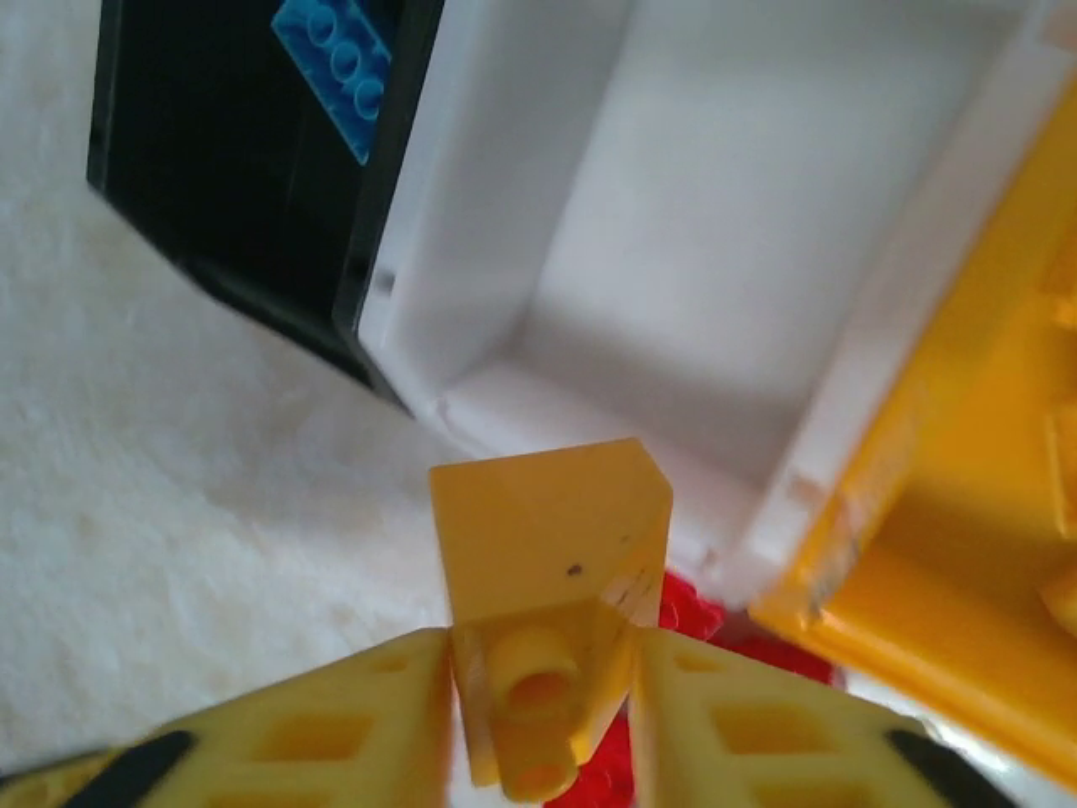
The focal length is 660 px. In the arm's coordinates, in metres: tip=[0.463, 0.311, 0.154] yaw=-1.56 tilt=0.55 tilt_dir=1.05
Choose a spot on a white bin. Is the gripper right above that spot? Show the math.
White bin: at (707, 255)
Spot straight below the gripper: (543, 661)
Error right in the picture ≈ -0.013 m, ignoring height (the point only appears right of the landing spot because of the viewpoint)
Error up in the picture ≈ 0.061 m
Picture right, in the arm's axes = (cos(yaw), sin(yaw)) = (cos(-1.56), sin(-1.56)) = (0.011, -1.000)
Picture up, in the arm's axes = (-sin(yaw), cos(yaw)) = (1.000, 0.011)
Move = error right × picture right + error up × picture up = -0.013 × (0.011, -1.000) + 0.061 × (1.000, 0.011) = (0.061, 0.014) m
Target = tip + move = (0.463, 0.311) + (0.061, 0.014) = (0.524, 0.325) m
Distance to move = √(0.061² + 0.014²) = 0.063 m
Lined up (within 0.02 m)? 0.063 ≥ 0.02, so no
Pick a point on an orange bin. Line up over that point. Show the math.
Orange bin: at (944, 556)
Spot straight below the gripper: (543, 661)
Error right in the picture ≈ 0.061 m
Error up in the picture ≈ -0.027 m, ignoring height (the point only appears above the landing spot because of the viewpoint)
Picture right, in the arm's axes = (cos(yaw), sin(yaw)) = (cos(-1.56), sin(-1.56)) = (0.011, -1.000)
Picture up, in the arm's axes = (-sin(yaw), cos(yaw)) = (1.000, 0.011)
Move = error right × picture right + error up × picture up = 0.061 × (0.011, -1.000) + (-0.027) × (1.000, 0.011) = (-0.026, -0.061) m
Target = tip + move = (0.463, 0.311) + (-0.026, -0.061) = (0.437, 0.250) m
Distance to move = √((-0.026)² + (-0.061)²) = 0.066 m
Lined up before the move (within 0.02 m)? 0.066 ≥ 0.02, so no
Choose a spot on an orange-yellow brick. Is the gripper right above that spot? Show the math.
Orange-yellow brick: at (546, 531)
Spot straight below the gripper: (543, 661)
Error right in the picture ≈ 0.002 m
Error up in the picture ≈ 0.020 m
Picture right, in the arm's axes = (cos(yaw), sin(yaw)) = (cos(-1.56), sin(-1.56)) = (0.011, -1.000)
Picture up, in the arm's axes = (-sin(yaw), cos(yaw)) = (1.000, 0.011)
Move = error right × picture right + error up × picture up = 0.002 × (0.011, -1.000) + 0.020 × (1.000, 0.011) = (0.020, -0.002) m
Target = tip + move = (0.463, 0.311) + (0.020, -0.002) = (0.483, 0.309) m
Distance to move = √(0.020² + (-0.002)²) = 0.02010 m
Lined up (within 0.02 m)? 0.02010 ≥ 0.02, so no
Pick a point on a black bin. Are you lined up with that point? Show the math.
Black bin: at (201, 152)
Spot straight below the gripper: (543, 661)
Error right in the picture ≈ -0.186 m
Error up in the picture ≈ 0.100 m
Picture right, in the arm's axes = (cos(yaw), sin(yaw)) = (cos(-1.56), sin(-1.56)) = (0.011, -1.000)
Picture up, in the arm's axes = (-sin(yaw), cos(yaw)) = (1.000, 0.011)
Move = error right × picture right + error up × picture up = -0.186 × (0.011, -1.000) + 0.100 × (1.000, 0.011) = (0.098, 0.187) m
Target = tip + move = (0.463, 0.311) + (0.098, 0.187) = (0.561, 0.498) m
Distance to move = √(0.098² + 0.187²) = 0.211 m
Lined up (within 0.02 m)? 0.211 ≥ 0.02, so no
